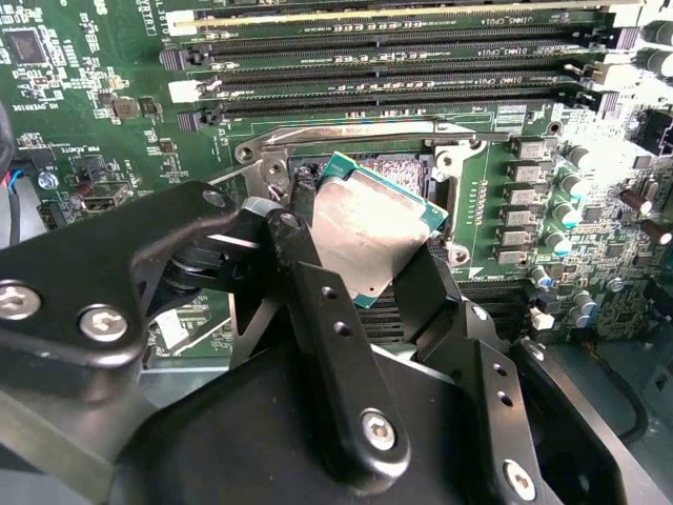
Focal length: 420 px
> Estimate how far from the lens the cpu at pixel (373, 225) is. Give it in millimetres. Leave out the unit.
144
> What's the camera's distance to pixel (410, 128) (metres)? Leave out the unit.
0.166
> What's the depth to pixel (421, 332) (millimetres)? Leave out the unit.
133
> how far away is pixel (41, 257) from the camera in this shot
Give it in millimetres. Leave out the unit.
67
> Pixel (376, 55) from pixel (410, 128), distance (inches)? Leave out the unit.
1.2
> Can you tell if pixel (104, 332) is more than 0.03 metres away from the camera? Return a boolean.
true
